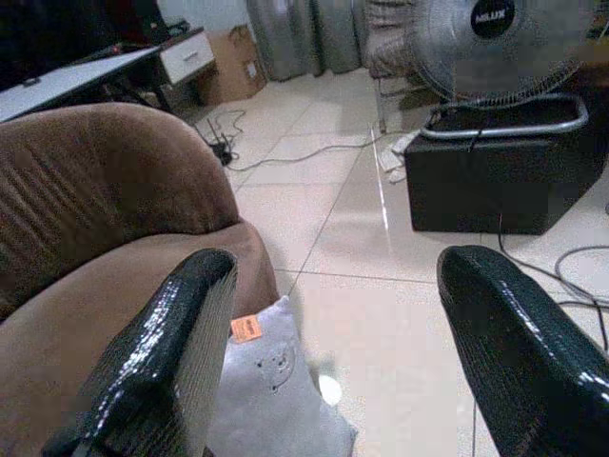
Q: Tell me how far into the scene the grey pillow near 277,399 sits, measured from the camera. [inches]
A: 25.5 inches
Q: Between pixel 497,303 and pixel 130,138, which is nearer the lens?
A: pixel 497,303
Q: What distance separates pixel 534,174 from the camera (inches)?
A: 39.4 inches
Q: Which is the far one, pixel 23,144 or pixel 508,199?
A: pixel 508,199
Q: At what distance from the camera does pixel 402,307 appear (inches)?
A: 41.4 inches
